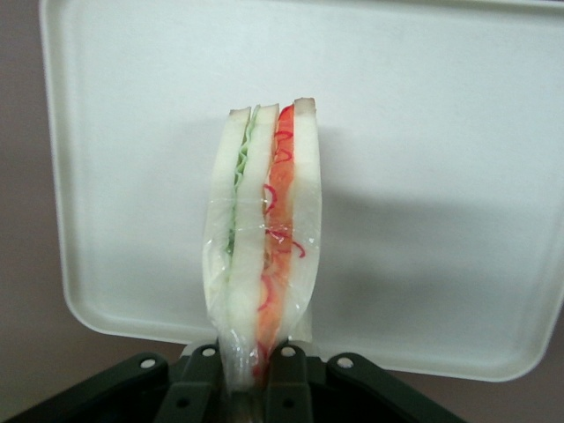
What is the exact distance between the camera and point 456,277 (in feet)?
0.831

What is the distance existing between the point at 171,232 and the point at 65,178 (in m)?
0.089

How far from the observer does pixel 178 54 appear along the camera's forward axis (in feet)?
0.745

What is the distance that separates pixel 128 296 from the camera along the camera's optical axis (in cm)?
28.0

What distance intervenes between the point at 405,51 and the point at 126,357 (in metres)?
0.326

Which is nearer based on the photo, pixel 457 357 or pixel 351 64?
pixel 351 64

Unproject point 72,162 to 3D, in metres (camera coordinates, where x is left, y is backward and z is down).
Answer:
(0.158, -0.253, -0.040)

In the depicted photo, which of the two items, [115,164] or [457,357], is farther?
[457,357]

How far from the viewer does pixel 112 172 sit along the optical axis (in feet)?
0.829

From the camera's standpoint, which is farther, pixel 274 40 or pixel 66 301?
pixel 66 301

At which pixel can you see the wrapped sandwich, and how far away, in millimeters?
(265, 256), 134 millimeters

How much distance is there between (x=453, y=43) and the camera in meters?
0.213

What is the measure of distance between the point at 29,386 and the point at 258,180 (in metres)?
0.329

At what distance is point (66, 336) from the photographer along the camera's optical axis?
0.980 feet

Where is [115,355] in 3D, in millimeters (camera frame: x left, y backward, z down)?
(149, -300, 123)

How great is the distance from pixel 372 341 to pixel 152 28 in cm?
27.8

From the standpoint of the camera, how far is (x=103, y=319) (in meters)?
0.287

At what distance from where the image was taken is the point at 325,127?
0.232 meters
